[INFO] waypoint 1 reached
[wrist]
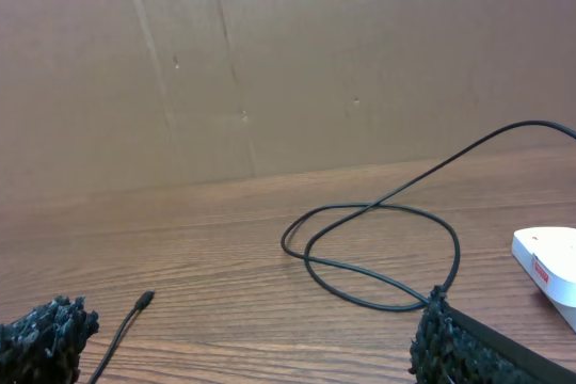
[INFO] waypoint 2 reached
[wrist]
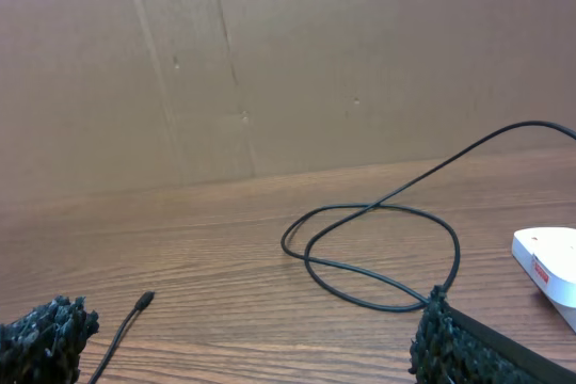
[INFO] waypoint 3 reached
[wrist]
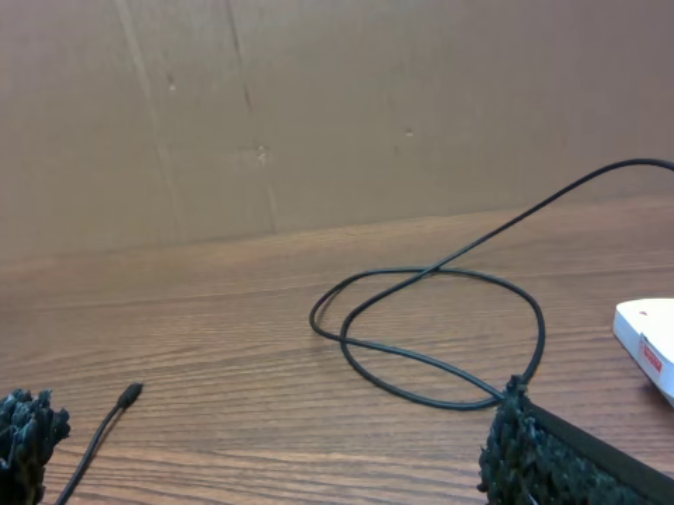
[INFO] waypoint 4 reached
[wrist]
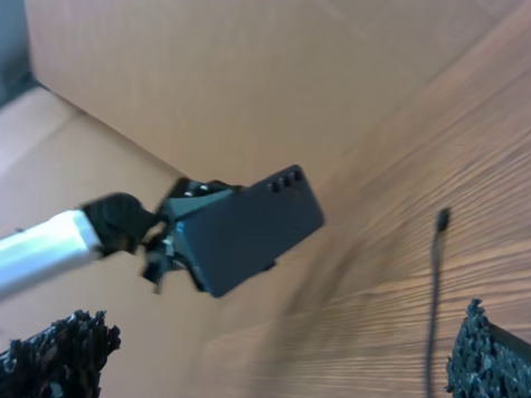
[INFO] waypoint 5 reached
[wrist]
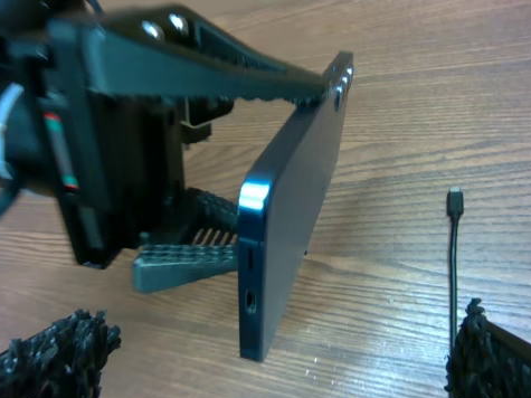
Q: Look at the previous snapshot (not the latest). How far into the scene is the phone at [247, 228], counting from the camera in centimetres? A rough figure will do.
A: About 34 centimetres
